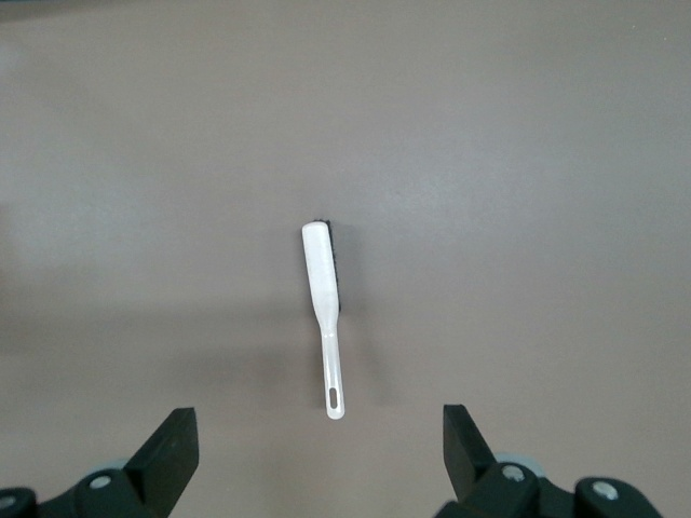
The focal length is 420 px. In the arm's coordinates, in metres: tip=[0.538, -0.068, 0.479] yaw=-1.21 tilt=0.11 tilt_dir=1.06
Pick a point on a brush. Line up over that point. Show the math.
Brush: at (317, 243)
Spot straight below the gripper: (360, 288)
Error right in the picture ≈ -0.057 m
Error up in the picture ≈ 0.070 m
Picture right, in the arm's axes = (cos(yaw), sin(yaw)) = (cos(-1.21), sin(-1.21)) = (0.353, -0.936)
Picture up, in the arm's axes = (-sin(yaw), cos(yaw)) = (0.936, 0.353)
Move = error right × picture right + error up × picture up = -0.057 × (0.353, -0.936) + 0.070 × (0.936, 0.353) = (0.045, 0.078) m
New position = tip + move = (0.538, -0.068) + (0.045, 0.078) = (0.583, 0.010) m
Length of the move = √(0.045² + 0.078²) = 0.090 m
Lined up already (within 0.02 m)? 0.090 ≥ 0.02, so no
